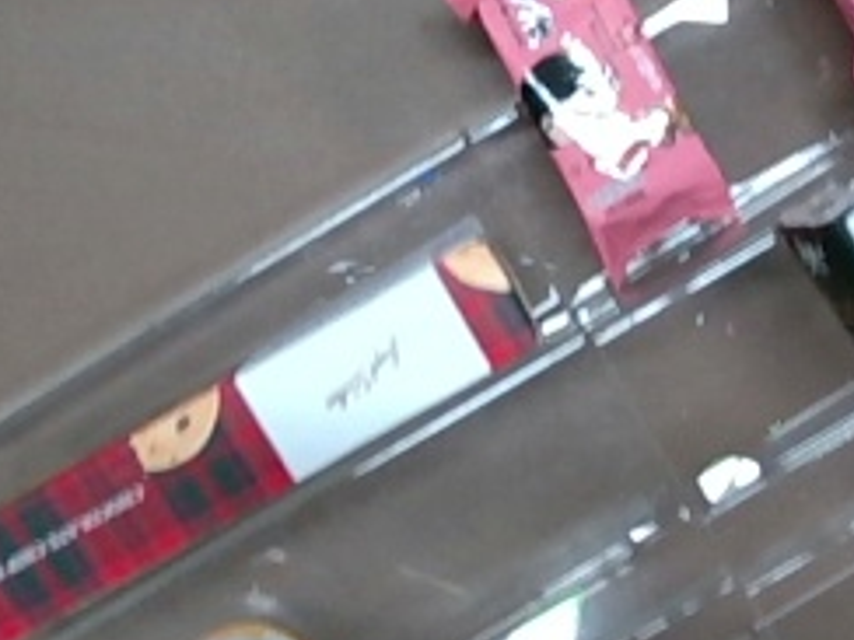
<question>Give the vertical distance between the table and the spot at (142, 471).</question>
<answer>4.4 inches.</answer>
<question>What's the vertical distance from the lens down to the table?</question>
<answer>21.2 inches.</answer>
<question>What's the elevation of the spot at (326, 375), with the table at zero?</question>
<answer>4.4 inches.</answer>
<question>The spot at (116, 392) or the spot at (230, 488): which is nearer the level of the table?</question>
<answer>The spot at (116, 392).</answer>
